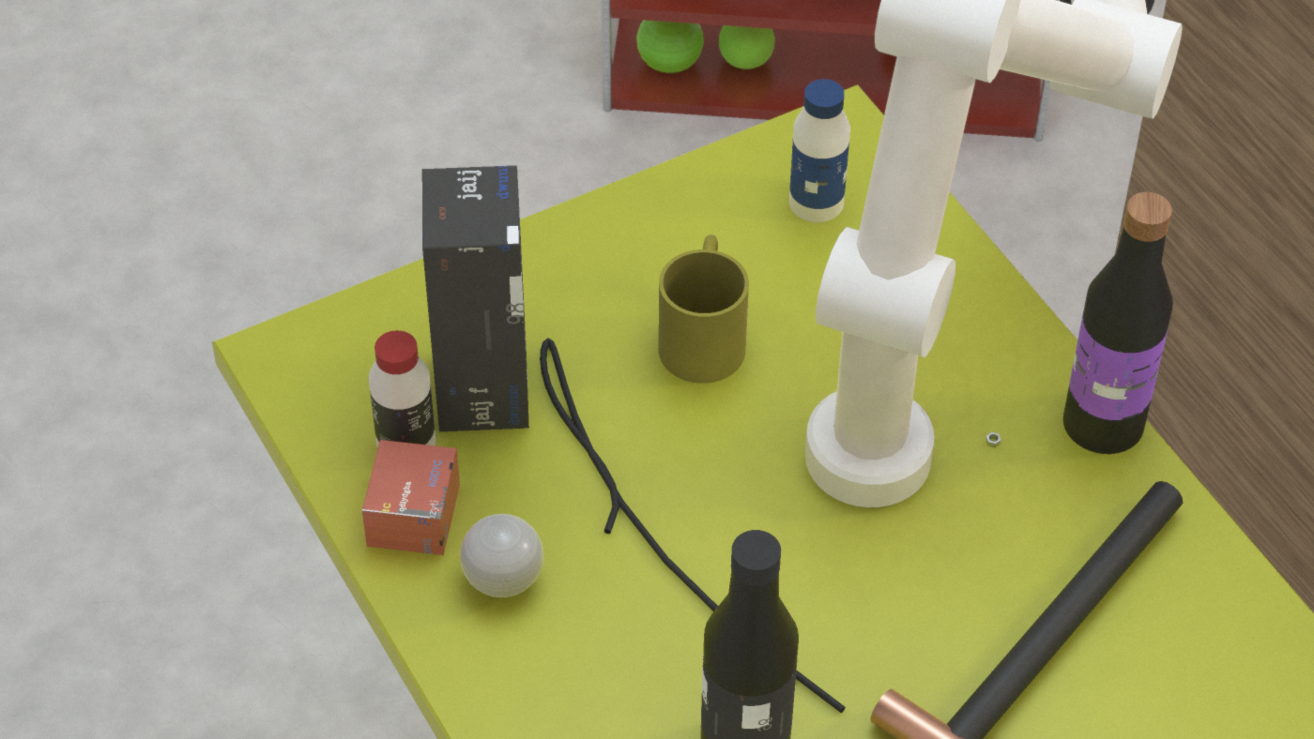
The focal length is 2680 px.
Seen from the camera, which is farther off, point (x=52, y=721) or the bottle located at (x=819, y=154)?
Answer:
point (x=52, y=721)
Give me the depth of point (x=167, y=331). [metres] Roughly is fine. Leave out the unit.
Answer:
3.1
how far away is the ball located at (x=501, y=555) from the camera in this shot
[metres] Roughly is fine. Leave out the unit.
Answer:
1.8
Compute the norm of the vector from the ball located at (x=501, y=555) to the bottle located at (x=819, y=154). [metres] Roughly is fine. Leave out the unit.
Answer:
0.4
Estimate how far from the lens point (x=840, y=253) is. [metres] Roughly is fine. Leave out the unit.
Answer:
1.8
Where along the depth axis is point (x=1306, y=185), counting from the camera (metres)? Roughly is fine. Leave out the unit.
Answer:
2.3
